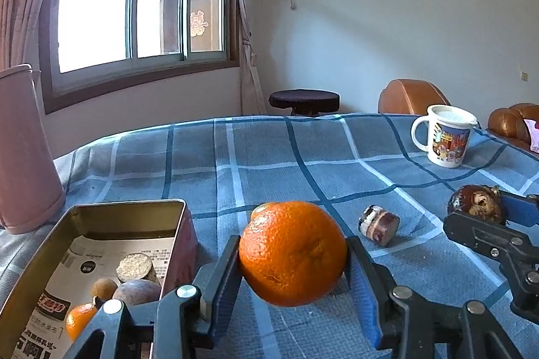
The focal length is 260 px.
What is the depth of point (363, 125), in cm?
47.2
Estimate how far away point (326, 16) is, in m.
2.170
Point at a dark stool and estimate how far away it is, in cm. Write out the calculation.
Pixel: (304, 102)
Edge pixels: (268, 100), (339, 104)
Size in pixels = √((339 - 268)² + (104 - 100)²) = 71 px
Real size ≈ 59.9 cm
Depth = focal length · real size / size in pixels = 260 · 59.9 / 71 = 219.4 cm
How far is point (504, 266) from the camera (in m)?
0.088
